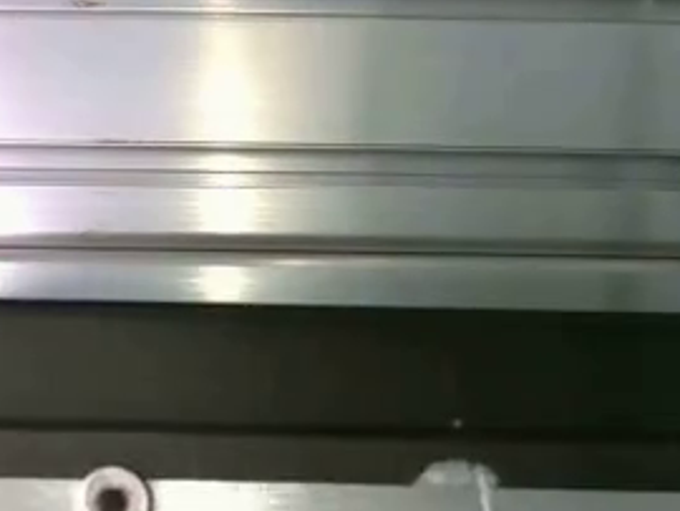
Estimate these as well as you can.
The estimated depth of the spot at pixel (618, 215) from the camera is 24 cm.
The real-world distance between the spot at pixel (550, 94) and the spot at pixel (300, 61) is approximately 6 cm.
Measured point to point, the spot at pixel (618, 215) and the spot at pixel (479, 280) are 4 cm apart.
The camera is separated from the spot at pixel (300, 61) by 25 cm.
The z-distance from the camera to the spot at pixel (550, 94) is 24 cm.
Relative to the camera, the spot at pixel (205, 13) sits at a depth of 25 cm.
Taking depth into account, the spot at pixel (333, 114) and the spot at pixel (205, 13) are 4 cm apart.
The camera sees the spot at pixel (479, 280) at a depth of 24 cm.
